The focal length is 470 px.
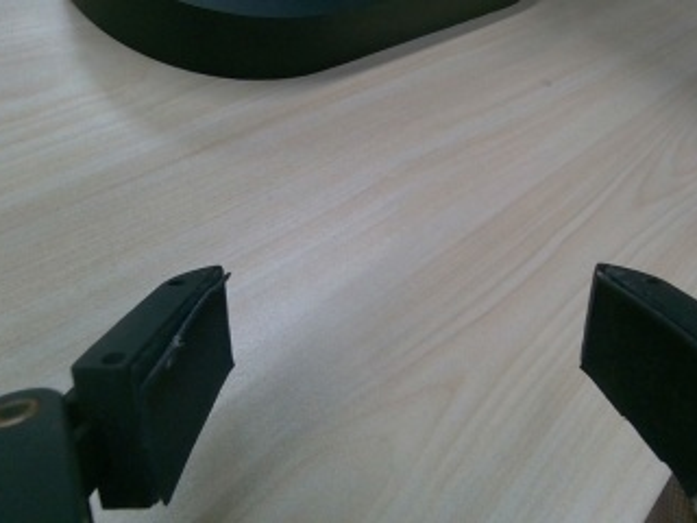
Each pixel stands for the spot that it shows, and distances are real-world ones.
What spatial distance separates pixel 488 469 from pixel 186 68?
0.184m

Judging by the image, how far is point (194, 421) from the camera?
0.081 meters

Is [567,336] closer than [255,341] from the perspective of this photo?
No

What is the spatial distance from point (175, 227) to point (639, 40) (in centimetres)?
32.0

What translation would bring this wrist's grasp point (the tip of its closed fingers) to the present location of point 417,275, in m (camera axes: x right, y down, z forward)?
(0.011, -0.001, 0.057)

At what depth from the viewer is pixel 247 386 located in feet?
0.448

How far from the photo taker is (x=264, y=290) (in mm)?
152

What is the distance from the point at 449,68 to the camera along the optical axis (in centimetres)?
23.5

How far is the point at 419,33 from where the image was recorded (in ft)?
0.788

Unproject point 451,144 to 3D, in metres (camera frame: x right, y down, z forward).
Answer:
(0.046, -0.052, 0.208)

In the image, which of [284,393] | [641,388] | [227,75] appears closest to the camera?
[641,388]

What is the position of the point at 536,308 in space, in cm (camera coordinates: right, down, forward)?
(7.1, 1.8, 17.5)

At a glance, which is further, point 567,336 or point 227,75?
point 227,75

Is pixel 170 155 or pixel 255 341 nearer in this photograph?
pixel 255 341

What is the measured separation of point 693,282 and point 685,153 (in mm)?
90

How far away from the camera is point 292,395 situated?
0.138 meters

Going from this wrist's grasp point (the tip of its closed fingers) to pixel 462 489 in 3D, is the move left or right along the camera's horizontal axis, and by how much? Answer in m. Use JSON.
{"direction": "right", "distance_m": 0.020}

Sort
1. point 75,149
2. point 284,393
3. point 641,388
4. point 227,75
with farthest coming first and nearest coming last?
point 227,75, point 75,149, point 284,393, point 641,388

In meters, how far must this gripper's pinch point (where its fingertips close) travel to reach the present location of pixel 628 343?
0.048

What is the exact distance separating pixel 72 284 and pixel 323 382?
0.079m

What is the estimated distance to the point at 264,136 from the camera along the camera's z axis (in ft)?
0.604

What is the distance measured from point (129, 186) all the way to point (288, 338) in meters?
0.075

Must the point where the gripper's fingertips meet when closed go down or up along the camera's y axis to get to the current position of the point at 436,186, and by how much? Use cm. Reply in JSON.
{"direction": "up", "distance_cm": 3.7}

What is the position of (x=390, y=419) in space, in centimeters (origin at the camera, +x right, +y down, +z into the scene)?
(1.3, 4.8, 14.2)

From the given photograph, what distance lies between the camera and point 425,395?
0.485 ft

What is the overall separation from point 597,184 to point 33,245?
228mm

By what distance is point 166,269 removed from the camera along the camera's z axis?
148mm
